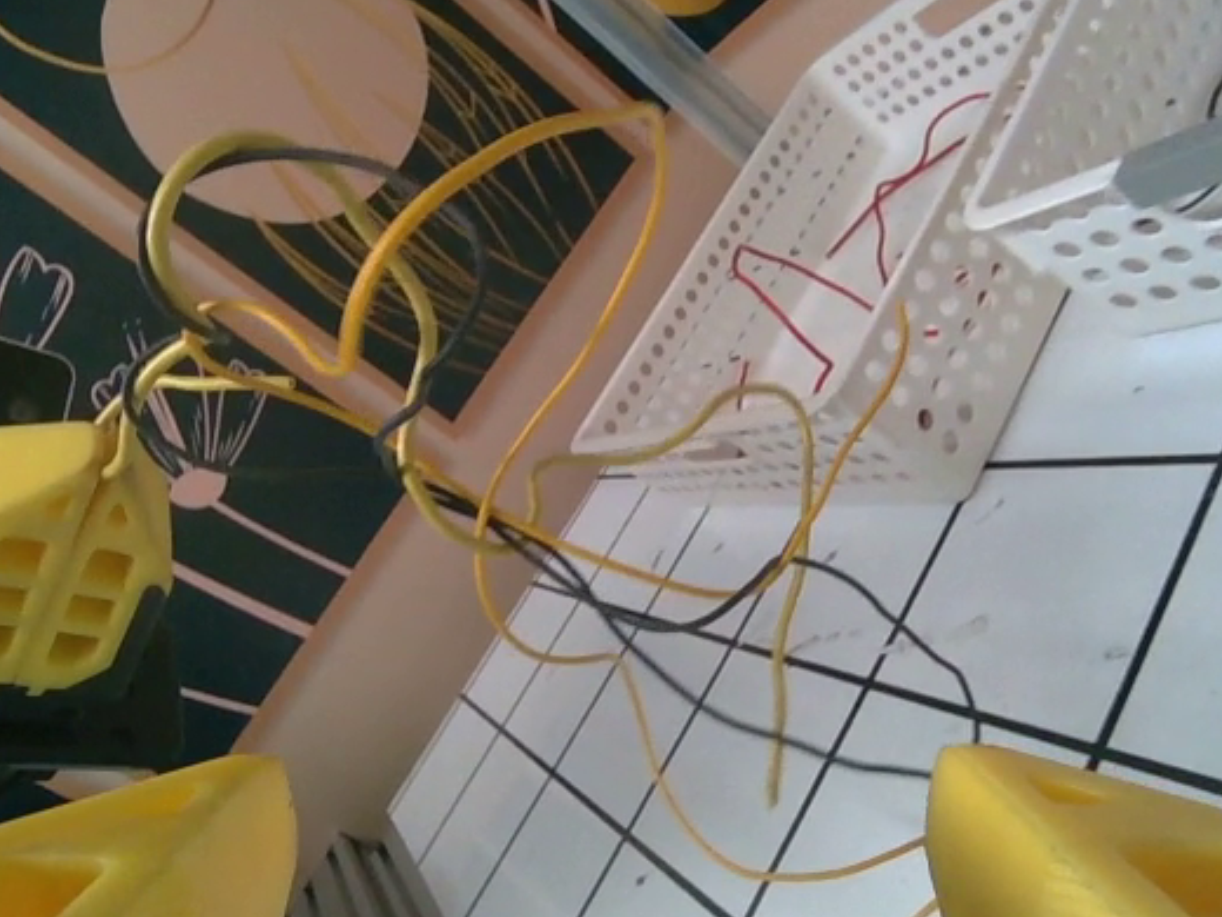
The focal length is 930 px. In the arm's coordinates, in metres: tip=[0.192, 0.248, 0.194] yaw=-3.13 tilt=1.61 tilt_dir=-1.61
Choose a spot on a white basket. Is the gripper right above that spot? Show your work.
White basket: pixel (1157, 22)
Where the gripper would land: below the image
Gap right in the image ~ 0.211 m
Gap up in the image ~ 0.339 m
Image right, in the arm's axes = (cos(yaw), sin(yaw)) = (cos(-3.13), sin(-3.13)) = (-1.000, -0.012)
Image up, in the arm's axes = (-sin(yaw), cos(yaw)) = (0.012, -1.000)
Move = gap right * image right + gap up * image up = 0.211 * (-1.000, -0.012) + 0.339 * (0.012, -1.000) = (-0.207, -0.342) m
New position = tip + move = (0.192, 0.248) + (-0.207, -0.342) = (-0.015, -0.094) m
Length of the move = sqrt((-0.207)**2 + (-0.342)**2) = 0.400 m
Lined up (within 0.02 m)? 0.400 >= 0.02, so no
